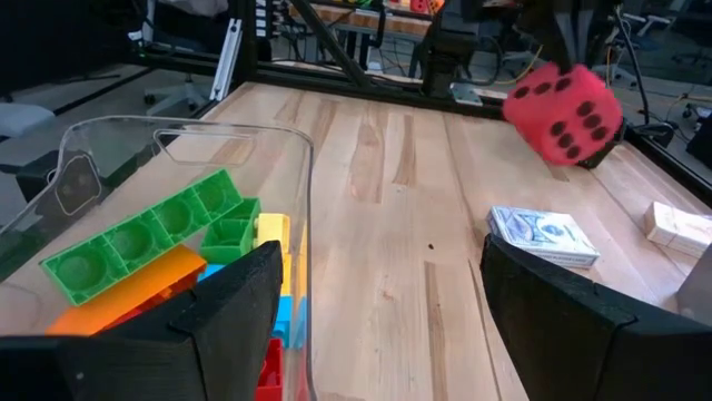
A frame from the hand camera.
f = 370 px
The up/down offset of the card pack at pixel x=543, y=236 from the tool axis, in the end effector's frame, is 108 millimeters down.
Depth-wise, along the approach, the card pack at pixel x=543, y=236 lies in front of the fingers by 229 millimeters.
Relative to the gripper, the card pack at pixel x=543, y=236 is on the right.
